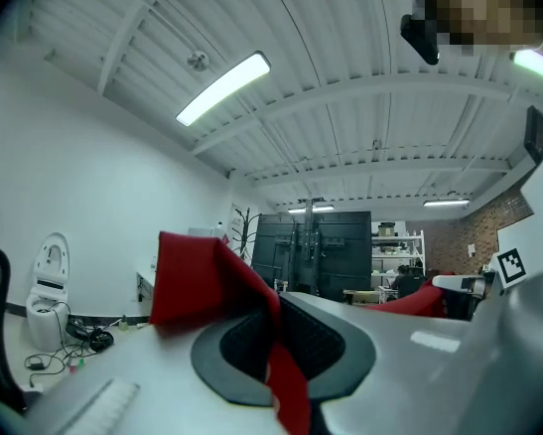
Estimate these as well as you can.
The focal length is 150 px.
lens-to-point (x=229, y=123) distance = 1.81 meters
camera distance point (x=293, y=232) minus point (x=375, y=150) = -0.58 meters
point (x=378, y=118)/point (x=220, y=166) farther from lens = point (x=220, y=166)
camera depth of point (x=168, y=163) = 1.86 meters
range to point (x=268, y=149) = 2.30 meters
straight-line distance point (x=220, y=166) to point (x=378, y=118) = 2.70 meters
